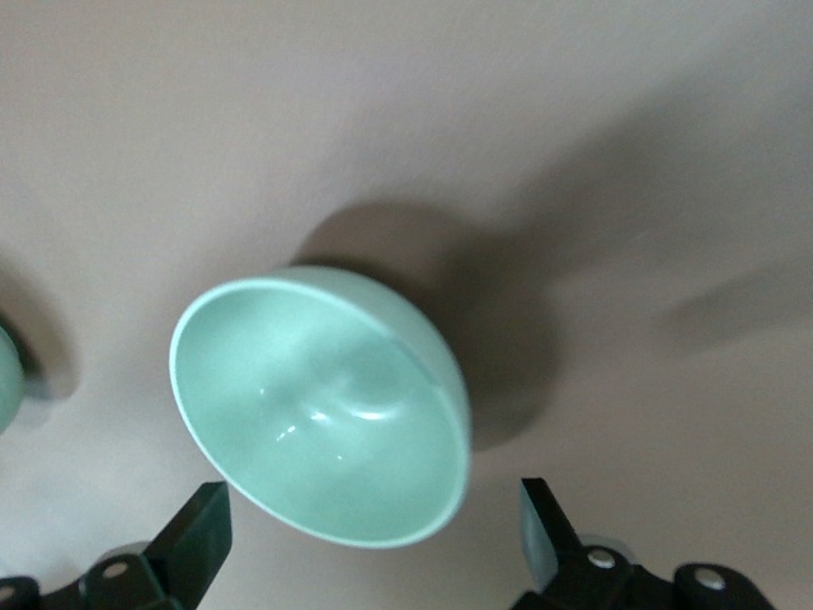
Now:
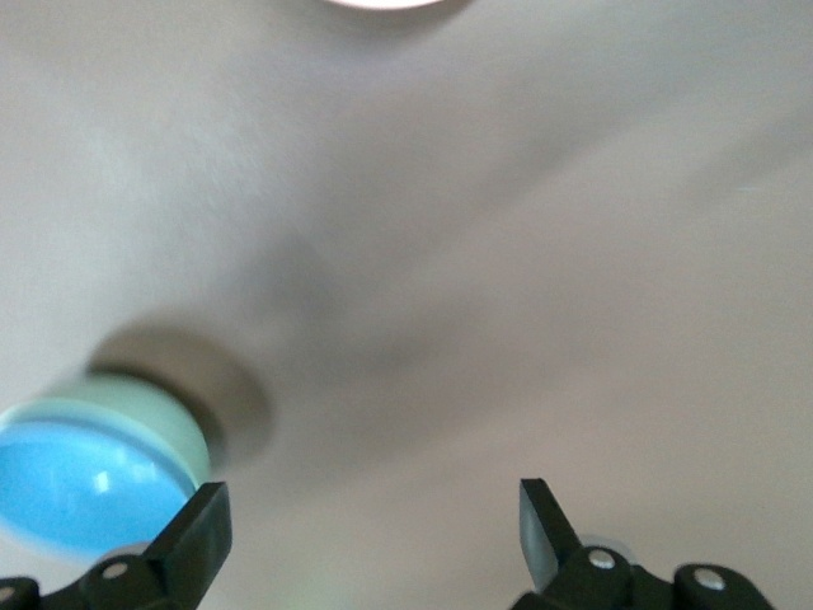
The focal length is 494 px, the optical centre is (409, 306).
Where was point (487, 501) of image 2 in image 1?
out of view
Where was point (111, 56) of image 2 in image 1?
out of view
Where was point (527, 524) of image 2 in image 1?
on the gripper
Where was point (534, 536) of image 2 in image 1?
on the gripper
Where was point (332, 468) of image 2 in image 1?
[641, 477]
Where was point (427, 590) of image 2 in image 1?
out of view
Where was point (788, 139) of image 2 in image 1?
out of view
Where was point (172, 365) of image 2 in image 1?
[416, 266]
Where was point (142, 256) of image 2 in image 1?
[415, 45]
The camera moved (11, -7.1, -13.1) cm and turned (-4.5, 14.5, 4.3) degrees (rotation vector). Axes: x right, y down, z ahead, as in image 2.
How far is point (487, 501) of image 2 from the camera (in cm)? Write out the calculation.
Match in image 1: out of view, so can't triangulate
Depth by eye: about 38.3 cm
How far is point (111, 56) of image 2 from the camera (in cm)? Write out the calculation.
Match in image 1: out of view, so can't triangulate
Depth by eye: about 22.6 cm
